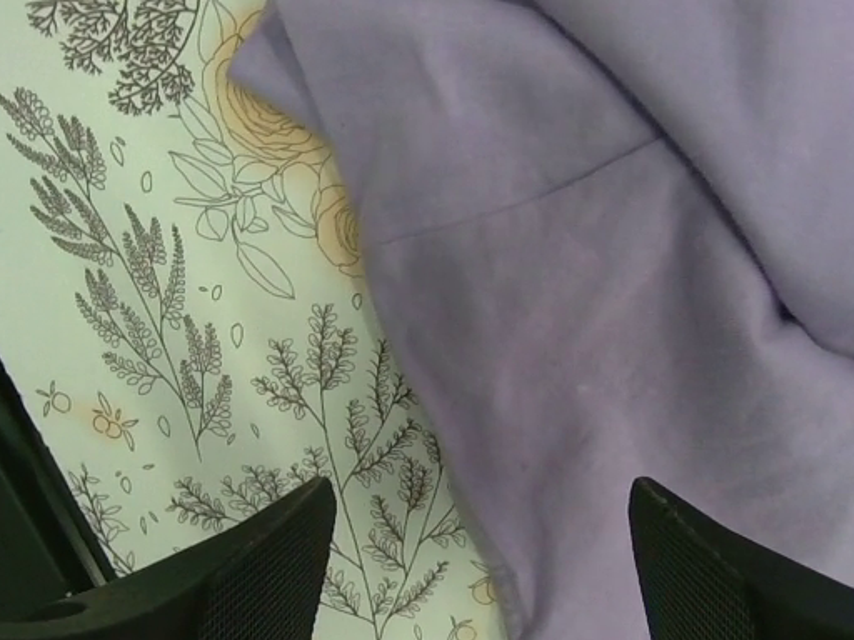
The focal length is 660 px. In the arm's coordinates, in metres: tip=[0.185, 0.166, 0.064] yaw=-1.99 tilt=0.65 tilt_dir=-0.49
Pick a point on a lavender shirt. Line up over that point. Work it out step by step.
Lavender shirt: pixel (691, 242)
Spot straight below the gripper: (475, 442)
Gap right in the image ≈ 0.047 m
Gap up in the image ≈ 0.055 m
Image right, in the arm's axes = (cos(yaw), sin(yaw)) = (cos(-1.99), sin(-1.99)) = (-0.407, -0.913)
Image up, in the arm's axes = (-sin(yaw), cos(yaw)) = (0.913, -0.407)
Move = gap right × image right + gap up × image up = 0.047 × (-0.407, -0.913) + 0.055 × (0.913, -0.407) = (0.031, -0.065) m
Goal = tip + move = (0.185, 0.166) + (0.031, -0.065) = (0.216, 0.101) m
Distance to move = √(0.031² + (-0.065)²) = 0.072 m
Lined up before the move (within 0.02 m)? 0.072 ≥ 0.02, so no
